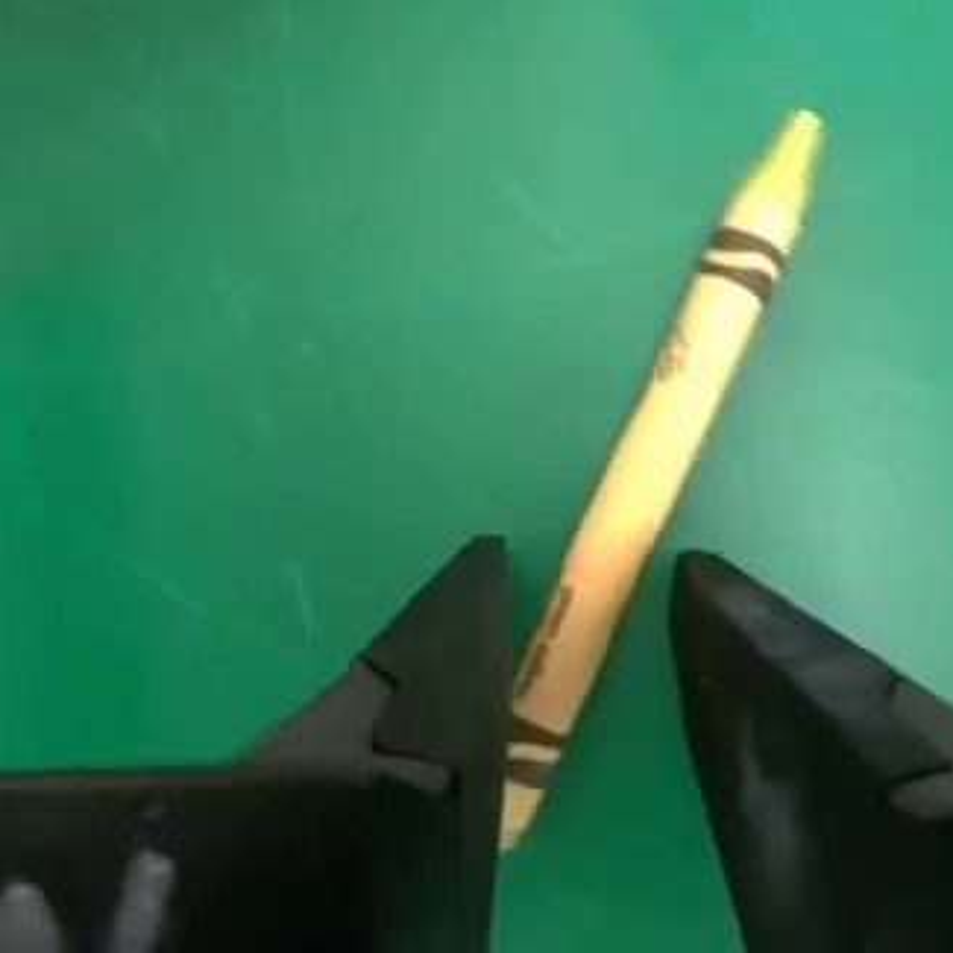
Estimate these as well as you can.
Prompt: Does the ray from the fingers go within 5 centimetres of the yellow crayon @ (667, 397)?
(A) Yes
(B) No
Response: A

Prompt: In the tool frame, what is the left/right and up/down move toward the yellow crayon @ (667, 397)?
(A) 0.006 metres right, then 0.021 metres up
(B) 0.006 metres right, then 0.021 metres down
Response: A

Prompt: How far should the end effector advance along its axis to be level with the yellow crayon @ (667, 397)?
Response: 0.008 metres.

